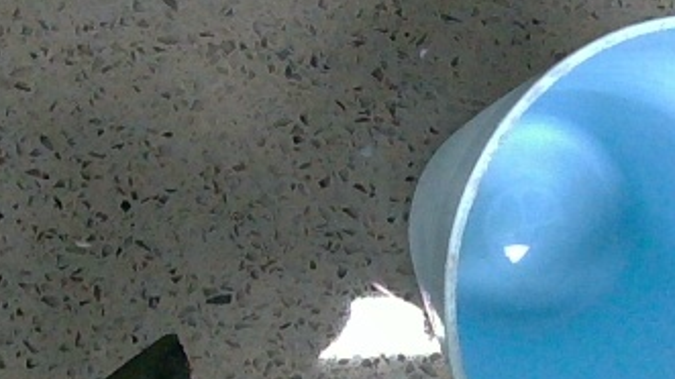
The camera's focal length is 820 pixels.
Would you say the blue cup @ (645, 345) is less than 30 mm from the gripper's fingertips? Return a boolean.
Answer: false
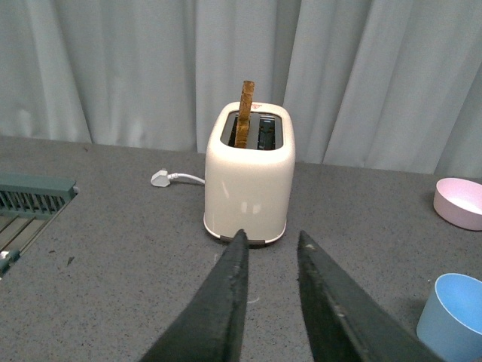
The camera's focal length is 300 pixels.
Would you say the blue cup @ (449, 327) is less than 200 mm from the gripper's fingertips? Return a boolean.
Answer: false
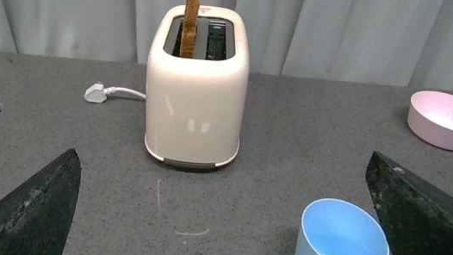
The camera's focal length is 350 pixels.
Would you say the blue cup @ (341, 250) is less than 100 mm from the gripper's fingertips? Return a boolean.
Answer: false
